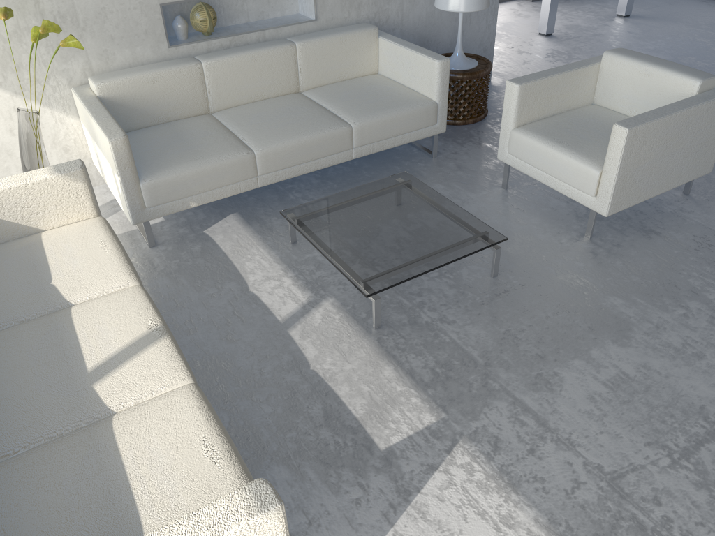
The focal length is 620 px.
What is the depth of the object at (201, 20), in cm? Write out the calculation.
Opposite edges: (203, 2), (203, 34)
True size ≈ 18.4 cm
Apparent size = 34 - 2 = 32 px
Depth = focal length · true size / apparent size = 620 · 18.4 / 32 = 356.5 cm
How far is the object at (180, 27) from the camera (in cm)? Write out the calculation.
Opposite edges: (176, 15), (185, 39)
True size ≈ 14.6 cm
Apparent size = √((185 - 176)² + (39 - 15)²) = 26 px
Depth = focal length · true size / apparent size = 620 · 14.6 / 26 = 348.2 cm
